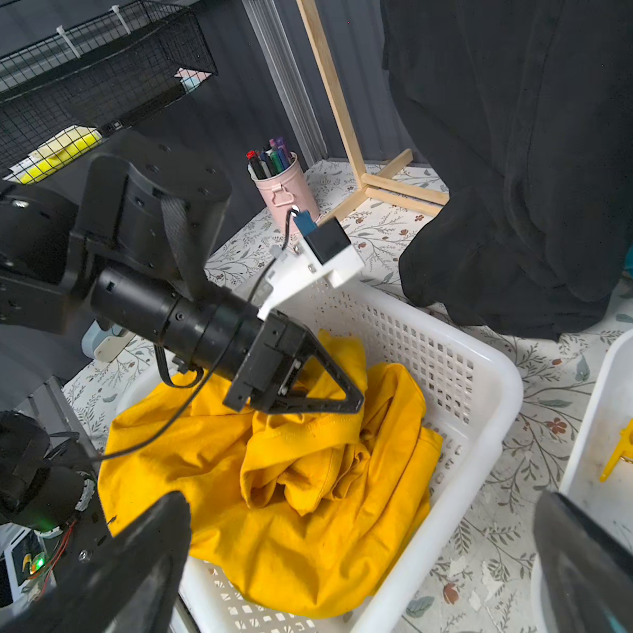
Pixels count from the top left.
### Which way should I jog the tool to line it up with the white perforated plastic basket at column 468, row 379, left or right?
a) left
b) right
b) right

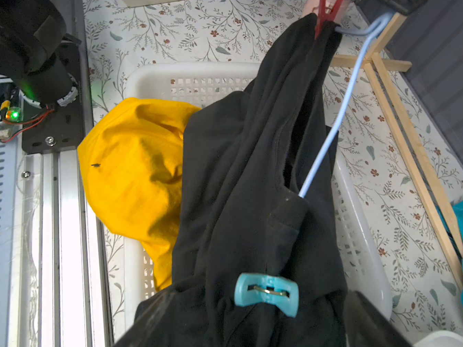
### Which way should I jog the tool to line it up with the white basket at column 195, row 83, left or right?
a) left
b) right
a) left

